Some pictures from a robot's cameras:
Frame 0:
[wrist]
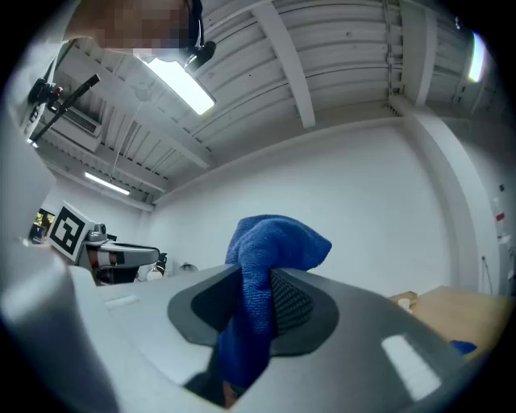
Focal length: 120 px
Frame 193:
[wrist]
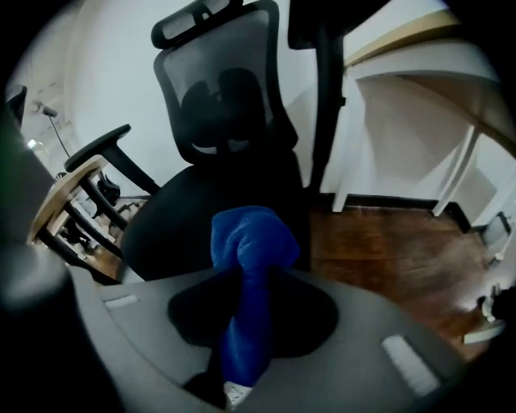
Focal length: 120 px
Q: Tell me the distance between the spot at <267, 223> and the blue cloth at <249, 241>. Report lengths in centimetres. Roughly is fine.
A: 2 centimeters
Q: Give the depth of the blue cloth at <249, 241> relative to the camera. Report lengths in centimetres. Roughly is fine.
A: 10 centimeters
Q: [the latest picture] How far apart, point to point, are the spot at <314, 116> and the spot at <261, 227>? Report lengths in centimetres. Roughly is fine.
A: 51 centimeters
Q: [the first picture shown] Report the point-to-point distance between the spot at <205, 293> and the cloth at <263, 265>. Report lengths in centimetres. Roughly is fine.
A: 5 centimeters
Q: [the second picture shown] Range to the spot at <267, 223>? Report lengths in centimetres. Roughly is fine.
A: 11 centimeters
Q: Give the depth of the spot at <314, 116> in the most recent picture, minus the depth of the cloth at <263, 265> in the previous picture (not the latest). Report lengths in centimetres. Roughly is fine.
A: 29 centimeters
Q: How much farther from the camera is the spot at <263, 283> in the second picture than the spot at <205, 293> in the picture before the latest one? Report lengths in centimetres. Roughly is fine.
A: 4 centimeters
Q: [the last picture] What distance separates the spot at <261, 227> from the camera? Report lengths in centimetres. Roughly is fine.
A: 11 centimeters
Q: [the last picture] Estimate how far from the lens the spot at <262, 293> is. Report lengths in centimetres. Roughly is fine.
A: 9 centimeters
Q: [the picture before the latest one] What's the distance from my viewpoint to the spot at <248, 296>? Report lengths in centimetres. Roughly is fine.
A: 8 centimeters
